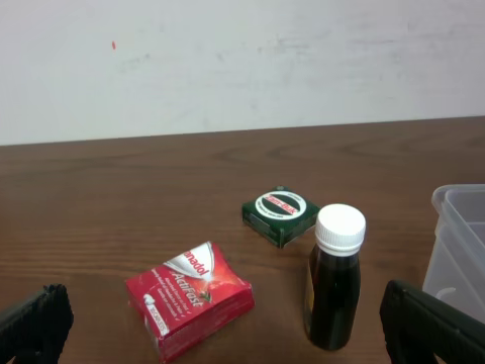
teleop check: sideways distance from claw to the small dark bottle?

0.077 meters right.

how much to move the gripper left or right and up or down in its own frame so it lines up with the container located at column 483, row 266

0.169 meters right / 0.066 meters down.

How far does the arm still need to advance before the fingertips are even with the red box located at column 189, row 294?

0.125 meters.

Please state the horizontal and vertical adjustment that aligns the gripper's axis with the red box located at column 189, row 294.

0.022 meters left / 0.124 meters down.

